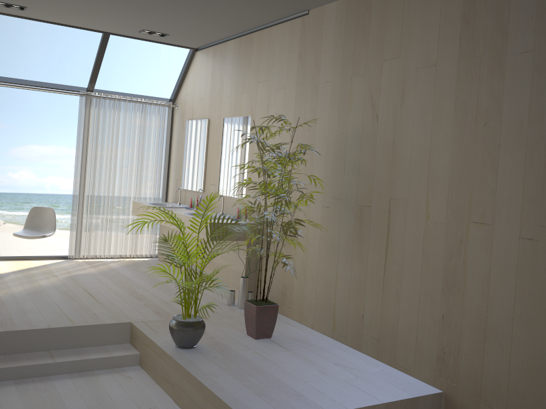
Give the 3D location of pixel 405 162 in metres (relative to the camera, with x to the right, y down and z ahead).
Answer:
(0.92, -0.29, 4.08)

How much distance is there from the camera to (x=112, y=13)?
5865 mm

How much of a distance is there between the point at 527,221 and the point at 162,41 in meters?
5.14

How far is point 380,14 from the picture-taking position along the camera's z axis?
4348mm

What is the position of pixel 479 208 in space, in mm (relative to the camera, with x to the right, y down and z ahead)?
(1243, 24, 3525)

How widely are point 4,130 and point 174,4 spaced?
12.7m

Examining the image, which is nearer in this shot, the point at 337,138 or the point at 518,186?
the point at 518,186

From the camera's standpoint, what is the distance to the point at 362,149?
4488mm

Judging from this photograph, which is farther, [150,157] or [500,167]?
[150,157]

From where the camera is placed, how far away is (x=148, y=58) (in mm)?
17374

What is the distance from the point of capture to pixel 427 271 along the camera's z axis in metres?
3.89

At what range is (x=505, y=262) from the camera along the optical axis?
336 centimetres

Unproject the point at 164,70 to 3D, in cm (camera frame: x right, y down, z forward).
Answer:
(-325, -400, 1749)

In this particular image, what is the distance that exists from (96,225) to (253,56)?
3.06 metres

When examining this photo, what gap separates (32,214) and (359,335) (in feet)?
14.2

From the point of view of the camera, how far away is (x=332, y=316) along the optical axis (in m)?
4.76

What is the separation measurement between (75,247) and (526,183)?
572 cm

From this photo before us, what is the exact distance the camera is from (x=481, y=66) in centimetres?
353

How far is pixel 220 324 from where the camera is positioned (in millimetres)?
4945

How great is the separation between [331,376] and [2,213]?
48.6 feet

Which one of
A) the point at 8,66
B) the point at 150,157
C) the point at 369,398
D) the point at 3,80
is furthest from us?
the point at 8,66

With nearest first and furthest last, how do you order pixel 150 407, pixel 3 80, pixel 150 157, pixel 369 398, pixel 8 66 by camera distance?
pixel 369 398 → pixel 150 407 → pixel 3 80 → pixel 150 157 → pixel 8 66

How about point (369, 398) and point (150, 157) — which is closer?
point (369, 398)
